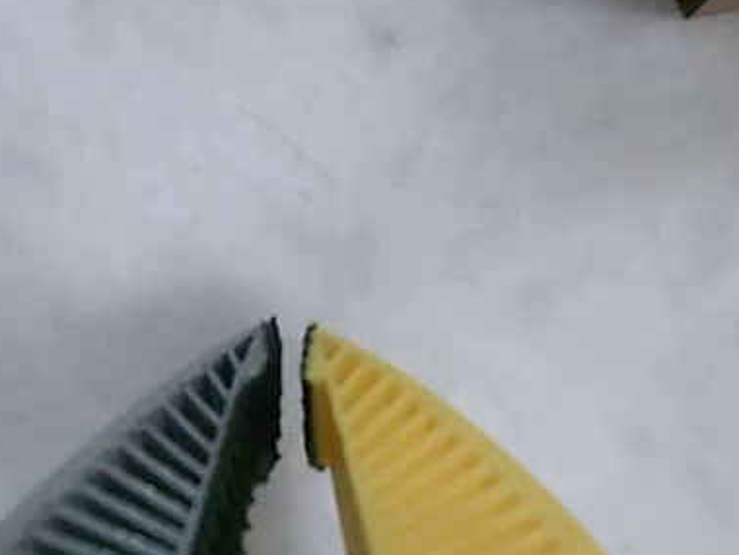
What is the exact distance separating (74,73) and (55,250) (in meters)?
0.038

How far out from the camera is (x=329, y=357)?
0.419 feet

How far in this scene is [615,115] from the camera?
16.9 cm

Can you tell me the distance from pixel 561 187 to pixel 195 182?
73 mm

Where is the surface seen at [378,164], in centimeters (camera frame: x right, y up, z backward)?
(0.2, 2.2, -17.3)

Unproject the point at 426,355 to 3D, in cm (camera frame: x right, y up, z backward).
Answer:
(1.1, -1.5, -16.9)

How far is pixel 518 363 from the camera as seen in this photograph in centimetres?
16.6

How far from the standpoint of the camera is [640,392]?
16.3 cm

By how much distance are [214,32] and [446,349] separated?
0.264 feet

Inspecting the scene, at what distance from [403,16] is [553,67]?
31 millimetres

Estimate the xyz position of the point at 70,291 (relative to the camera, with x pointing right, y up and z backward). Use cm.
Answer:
(-6.1, -0.3, -17.9)

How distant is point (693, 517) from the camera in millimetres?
160

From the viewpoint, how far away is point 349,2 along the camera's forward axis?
178 millimetres

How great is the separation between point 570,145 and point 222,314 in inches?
2.97

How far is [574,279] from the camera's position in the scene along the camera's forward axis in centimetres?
16.7

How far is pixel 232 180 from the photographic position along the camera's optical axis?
176 millimetres

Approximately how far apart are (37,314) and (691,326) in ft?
0.421

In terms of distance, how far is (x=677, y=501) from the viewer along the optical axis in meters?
0.161
